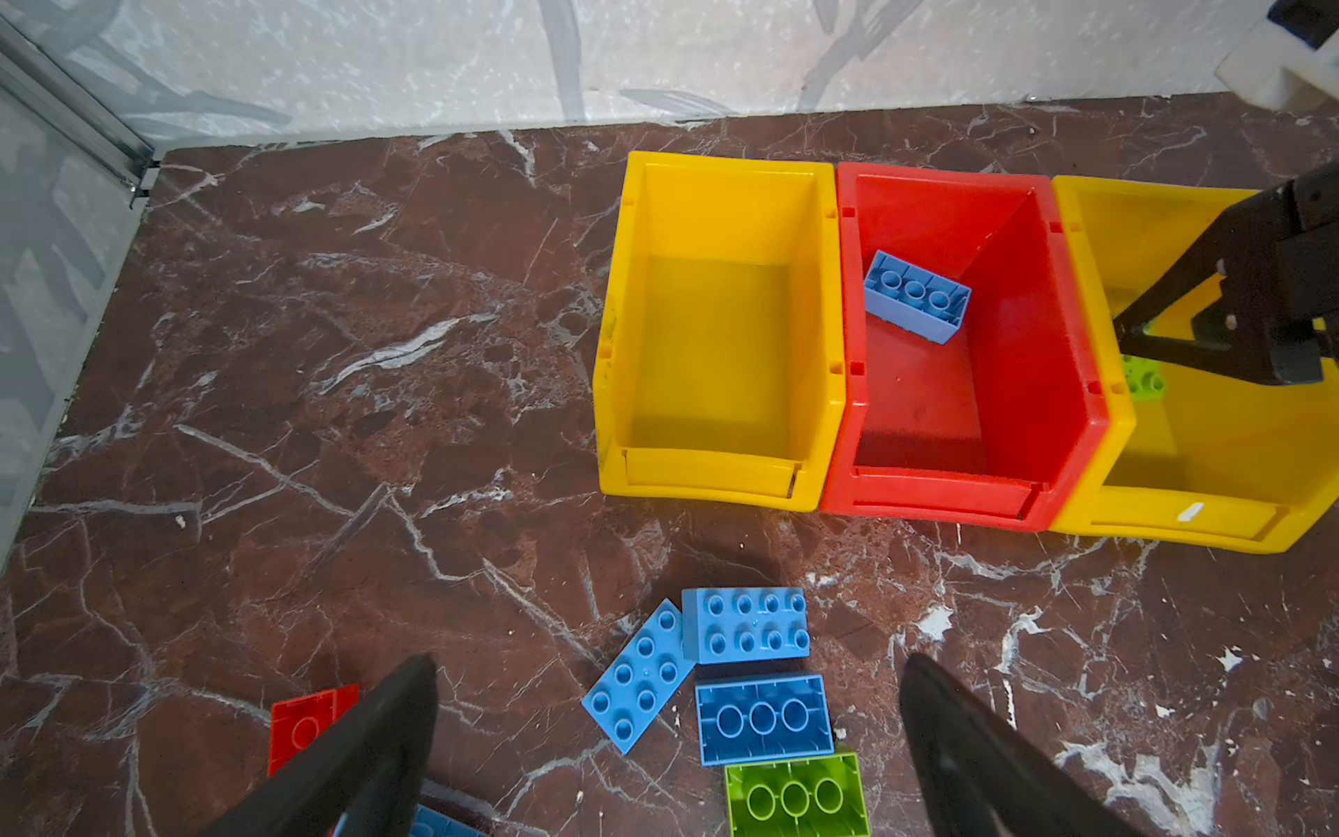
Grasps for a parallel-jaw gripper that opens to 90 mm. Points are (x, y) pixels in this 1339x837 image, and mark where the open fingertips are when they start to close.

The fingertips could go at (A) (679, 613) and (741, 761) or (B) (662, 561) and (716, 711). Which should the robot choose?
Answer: B

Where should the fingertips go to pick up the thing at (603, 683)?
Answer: [[667, 576], [712, 691]]

